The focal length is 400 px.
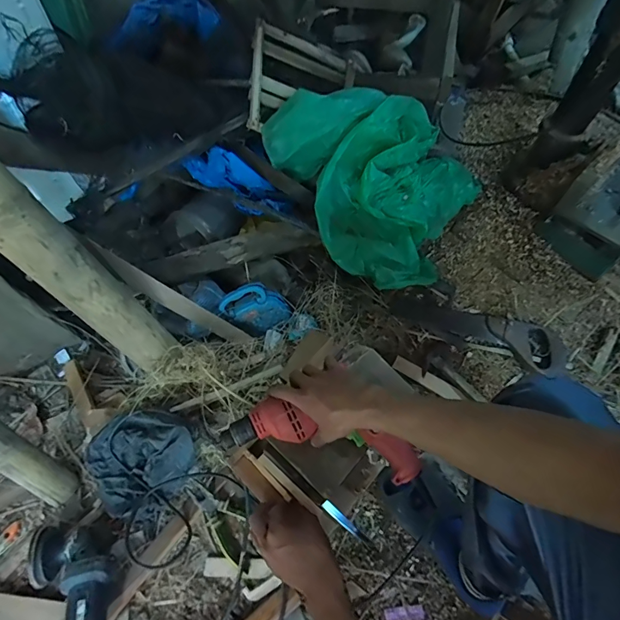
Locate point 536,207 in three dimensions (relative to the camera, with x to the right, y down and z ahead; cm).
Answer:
(47.7, -21.6, 83.3)

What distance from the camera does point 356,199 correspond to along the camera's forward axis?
785 millimetres

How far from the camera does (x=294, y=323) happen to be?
32.15 inches

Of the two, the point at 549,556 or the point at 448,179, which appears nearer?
the point at 549,556

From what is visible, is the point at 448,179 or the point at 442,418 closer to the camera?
the point at 442,418

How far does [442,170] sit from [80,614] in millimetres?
996

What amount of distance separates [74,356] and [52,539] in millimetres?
349

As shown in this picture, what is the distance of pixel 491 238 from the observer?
89.5 centimetres

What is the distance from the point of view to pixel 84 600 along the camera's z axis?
610 millimetres

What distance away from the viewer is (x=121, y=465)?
0.728 meters

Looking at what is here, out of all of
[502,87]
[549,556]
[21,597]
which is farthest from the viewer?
[502,87]

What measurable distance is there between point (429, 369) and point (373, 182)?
1.257 feet

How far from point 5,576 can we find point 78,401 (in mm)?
310

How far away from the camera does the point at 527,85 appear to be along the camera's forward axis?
1126mm

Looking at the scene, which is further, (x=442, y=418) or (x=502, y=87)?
(x=502, y=87)

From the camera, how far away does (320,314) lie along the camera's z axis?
790mm

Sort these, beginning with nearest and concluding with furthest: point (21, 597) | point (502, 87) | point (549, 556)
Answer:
point (549, 556)
point (21, 597)
point (502, 87)

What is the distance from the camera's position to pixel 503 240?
2.905 ft

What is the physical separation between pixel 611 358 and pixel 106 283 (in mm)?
964

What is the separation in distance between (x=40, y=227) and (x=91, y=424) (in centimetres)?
42.8

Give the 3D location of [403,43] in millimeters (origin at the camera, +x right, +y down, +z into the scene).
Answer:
(271, -768, 1142)

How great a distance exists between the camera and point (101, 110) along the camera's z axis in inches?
27.19

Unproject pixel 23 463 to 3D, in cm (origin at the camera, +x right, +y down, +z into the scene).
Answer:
(-47.3, 25.4, 65.5)
